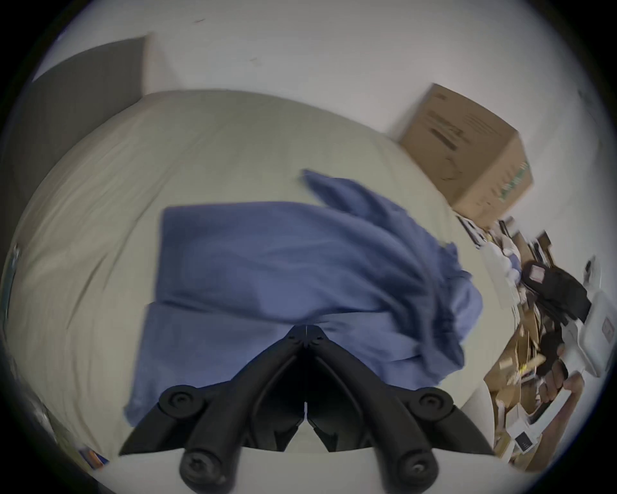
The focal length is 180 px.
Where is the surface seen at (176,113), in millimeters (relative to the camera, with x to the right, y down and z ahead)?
(-415, -423, 367)

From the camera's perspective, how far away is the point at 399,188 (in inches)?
18.43

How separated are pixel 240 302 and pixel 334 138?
22.09 inches

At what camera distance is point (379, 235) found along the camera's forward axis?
0.840ft

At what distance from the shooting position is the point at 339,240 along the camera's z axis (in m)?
0.245

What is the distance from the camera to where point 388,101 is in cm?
73.8

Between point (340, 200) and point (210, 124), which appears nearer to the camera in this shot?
point (340, 200)

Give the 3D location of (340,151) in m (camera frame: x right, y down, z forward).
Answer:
(0.089, -0.271, 0.467)

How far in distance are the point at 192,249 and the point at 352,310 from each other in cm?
19.8

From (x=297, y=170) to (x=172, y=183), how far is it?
0.228 metres

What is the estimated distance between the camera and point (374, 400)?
44 mm

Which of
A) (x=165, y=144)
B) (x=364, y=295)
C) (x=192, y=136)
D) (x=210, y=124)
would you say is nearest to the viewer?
(x=364, y=295)

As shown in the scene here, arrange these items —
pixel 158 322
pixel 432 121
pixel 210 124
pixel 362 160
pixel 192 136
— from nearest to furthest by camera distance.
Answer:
pixel 158 322 → pixel 192 136 → pixel 210 124 → pixel 362 160 → pixel 432 121

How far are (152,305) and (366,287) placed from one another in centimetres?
24.8

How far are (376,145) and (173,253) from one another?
0.797m

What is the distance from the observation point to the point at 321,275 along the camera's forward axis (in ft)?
0.713

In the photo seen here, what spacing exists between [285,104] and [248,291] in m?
0.819

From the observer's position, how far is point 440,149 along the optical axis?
667 mm

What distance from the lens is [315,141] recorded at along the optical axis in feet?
1.502

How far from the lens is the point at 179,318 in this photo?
13.7 cm

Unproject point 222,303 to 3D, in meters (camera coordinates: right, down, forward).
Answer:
(-0.085, 0.055, 0.162)

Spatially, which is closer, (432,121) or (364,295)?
(364,295)
